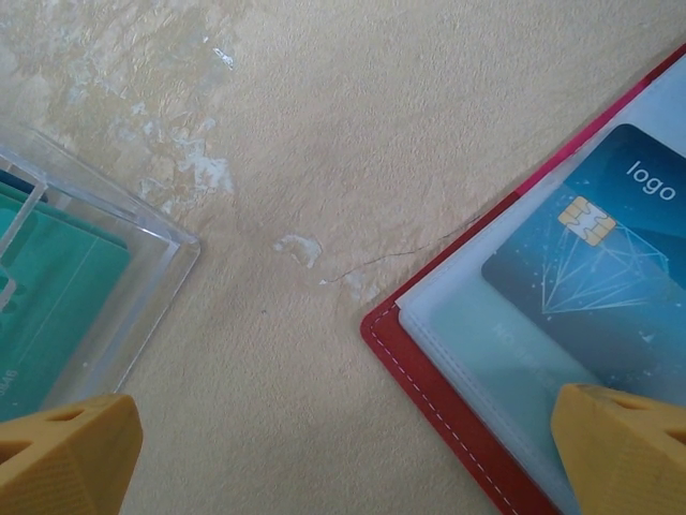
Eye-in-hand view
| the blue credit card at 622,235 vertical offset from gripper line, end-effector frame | 3.2 cm up. |
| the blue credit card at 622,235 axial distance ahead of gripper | 2.3 cm. |
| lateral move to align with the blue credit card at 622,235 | 6.7 cm right. |
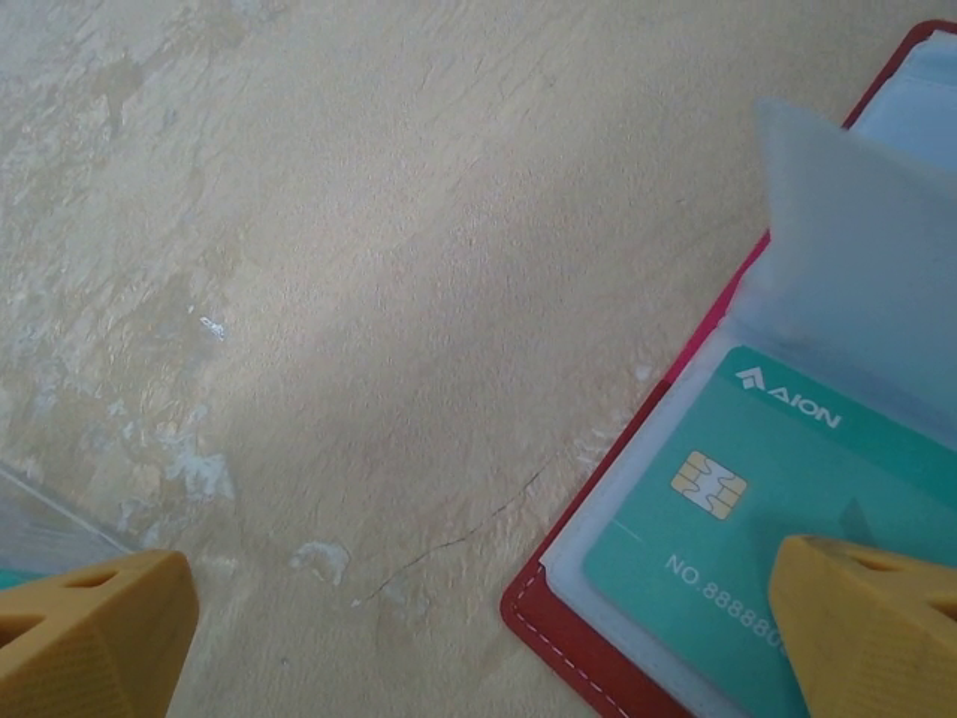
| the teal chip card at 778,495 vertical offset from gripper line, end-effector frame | 0.6 cm up. |
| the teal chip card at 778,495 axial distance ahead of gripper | 1.1 cm. |
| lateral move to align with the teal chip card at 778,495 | 5.3 cm right. |
